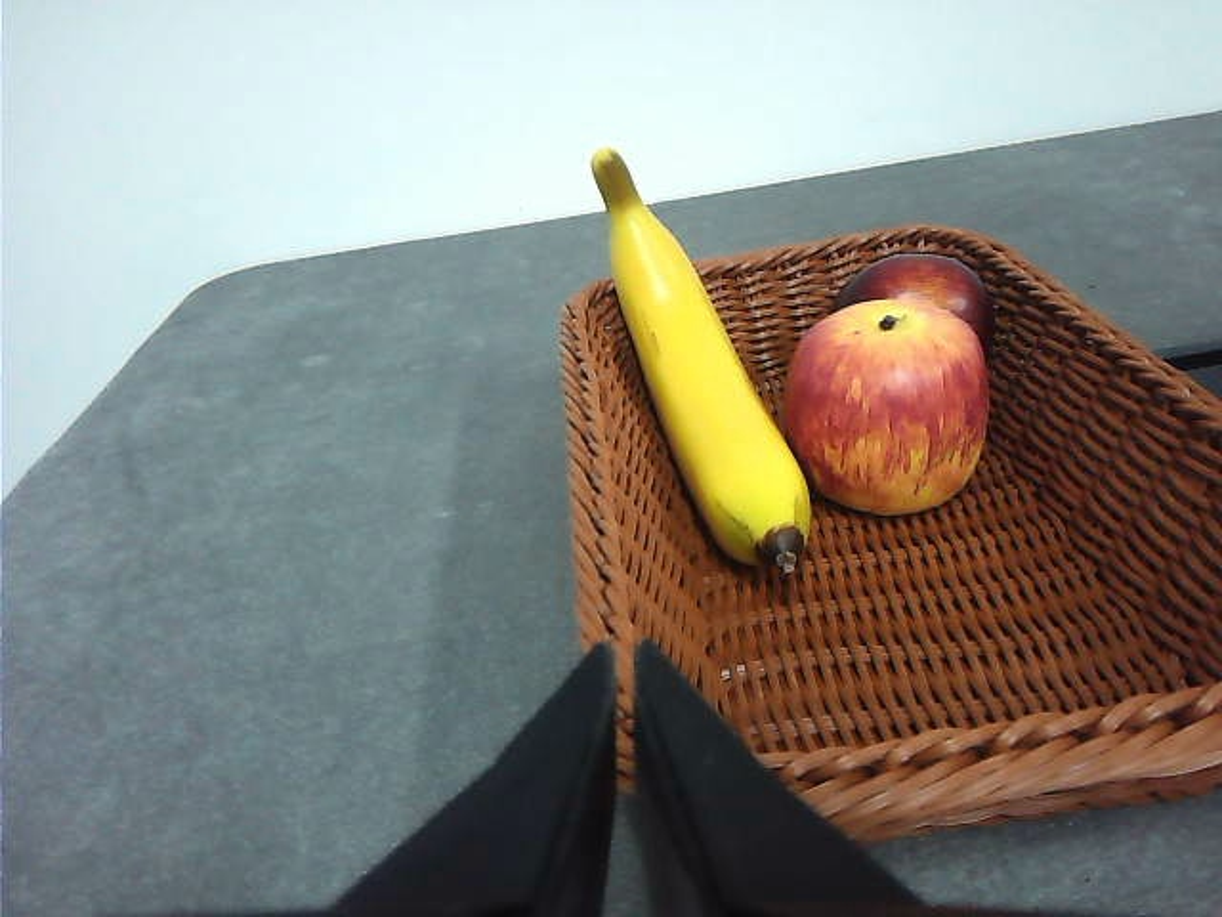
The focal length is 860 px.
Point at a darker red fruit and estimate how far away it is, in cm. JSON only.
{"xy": [921, 283], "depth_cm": 33.1}
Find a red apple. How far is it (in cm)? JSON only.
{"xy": [884, 405], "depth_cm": 28.1}
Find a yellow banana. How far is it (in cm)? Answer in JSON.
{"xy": [703, 392], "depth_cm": 32.2}
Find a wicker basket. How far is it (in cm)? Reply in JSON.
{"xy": [1070, 726], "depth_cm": 17.6}
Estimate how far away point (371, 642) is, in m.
0.31
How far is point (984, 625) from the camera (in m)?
0.27
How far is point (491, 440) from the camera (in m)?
0.42
